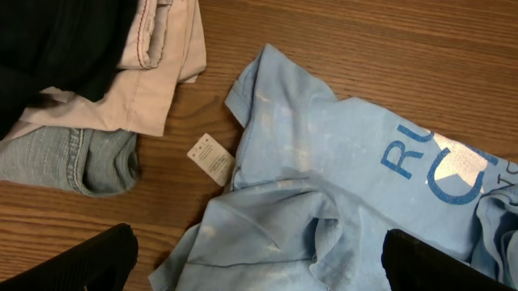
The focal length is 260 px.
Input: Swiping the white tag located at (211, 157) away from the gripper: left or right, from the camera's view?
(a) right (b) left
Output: (b)
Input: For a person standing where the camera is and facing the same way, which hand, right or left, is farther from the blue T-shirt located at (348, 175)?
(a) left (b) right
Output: (a)
